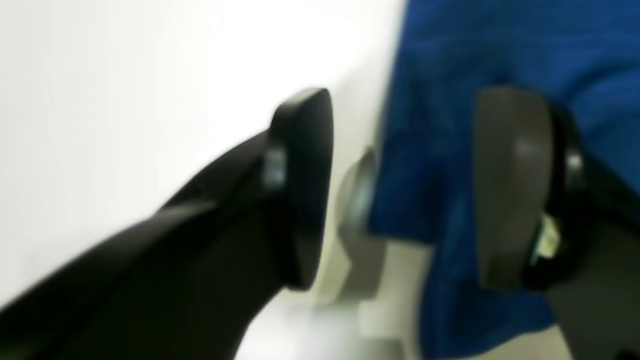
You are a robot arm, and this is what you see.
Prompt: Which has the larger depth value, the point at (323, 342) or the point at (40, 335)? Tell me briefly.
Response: the point at (323, 342)

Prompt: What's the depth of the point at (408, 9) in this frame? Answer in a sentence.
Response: That's 144 millimetres.

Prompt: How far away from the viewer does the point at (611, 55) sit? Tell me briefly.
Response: Looks like 135 millimetres.

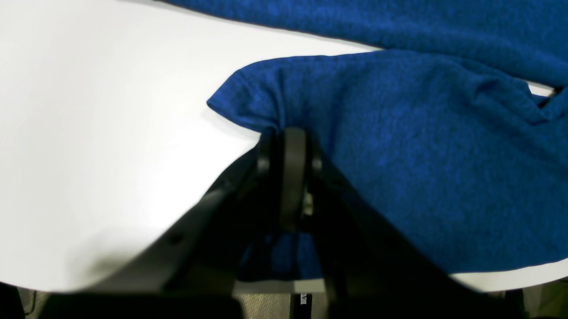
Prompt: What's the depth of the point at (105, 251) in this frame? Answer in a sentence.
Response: That's 112 millimetres.

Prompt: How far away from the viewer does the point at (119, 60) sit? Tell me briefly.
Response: Looks like 114 millimetres.

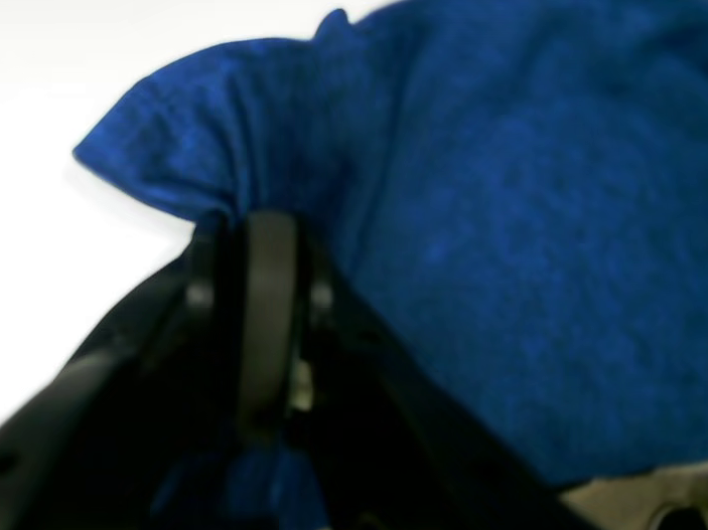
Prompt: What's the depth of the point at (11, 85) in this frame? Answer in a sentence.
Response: That's 112 millimetres.

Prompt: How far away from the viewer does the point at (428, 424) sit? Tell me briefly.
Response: Looks like 70 millimetres.

